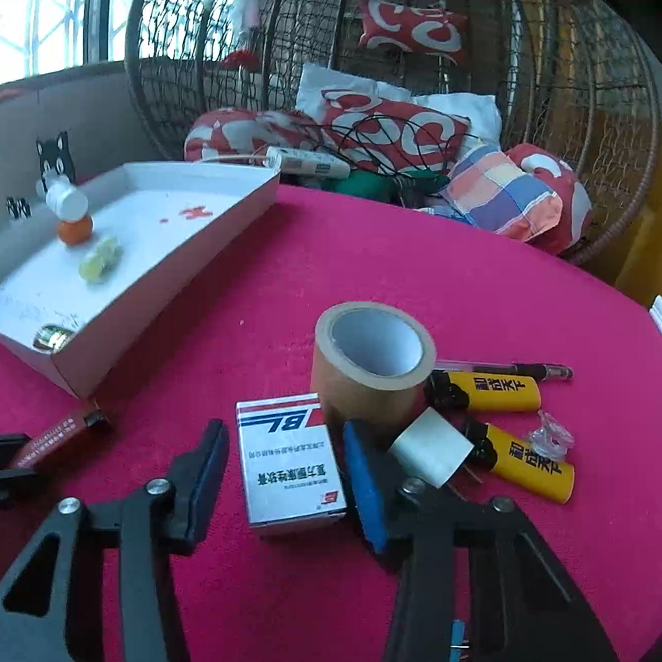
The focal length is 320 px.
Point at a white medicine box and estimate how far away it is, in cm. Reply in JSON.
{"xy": [288, 459], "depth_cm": 10.3}
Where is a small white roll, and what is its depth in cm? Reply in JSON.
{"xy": [431, 448], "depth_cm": 11.0}
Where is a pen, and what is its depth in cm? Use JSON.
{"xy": [523, 369], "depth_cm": 15.9}
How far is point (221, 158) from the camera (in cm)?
39.4
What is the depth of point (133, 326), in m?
0.173
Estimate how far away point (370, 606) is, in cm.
8.6
